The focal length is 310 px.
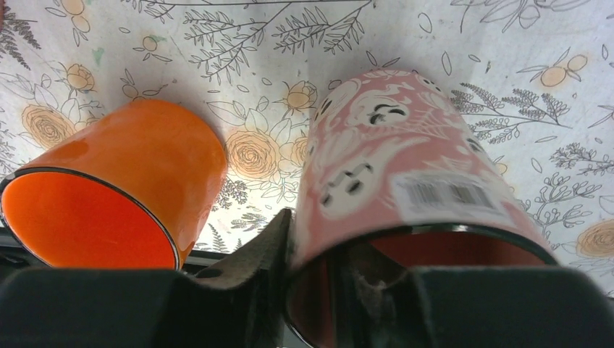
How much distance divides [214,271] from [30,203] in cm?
14.0

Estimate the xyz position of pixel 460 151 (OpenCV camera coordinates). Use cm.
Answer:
(4.9, -0.9, 10.2)

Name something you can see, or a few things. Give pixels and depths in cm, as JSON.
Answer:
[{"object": "mug", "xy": [394, 163], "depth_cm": 9.6}]

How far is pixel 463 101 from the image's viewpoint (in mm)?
176

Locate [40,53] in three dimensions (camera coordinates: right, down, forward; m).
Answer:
(-0.164, -0.076, 0.189)

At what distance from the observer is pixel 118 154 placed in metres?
0.142

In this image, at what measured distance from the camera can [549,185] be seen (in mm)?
202

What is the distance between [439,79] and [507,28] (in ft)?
0.123

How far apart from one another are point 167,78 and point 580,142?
0.818 feet

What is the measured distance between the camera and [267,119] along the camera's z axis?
0.197m

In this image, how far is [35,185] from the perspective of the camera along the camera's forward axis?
14.8 cm

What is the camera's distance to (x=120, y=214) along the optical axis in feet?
0.664

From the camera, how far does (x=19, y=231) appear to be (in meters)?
0.156

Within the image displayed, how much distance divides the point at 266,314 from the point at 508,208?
7.2cm

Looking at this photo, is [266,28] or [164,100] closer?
[266,28]

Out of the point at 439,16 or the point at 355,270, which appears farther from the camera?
the point at 439,16

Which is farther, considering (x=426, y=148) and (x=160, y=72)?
(x=160, y=72)

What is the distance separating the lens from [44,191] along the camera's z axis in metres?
0.157
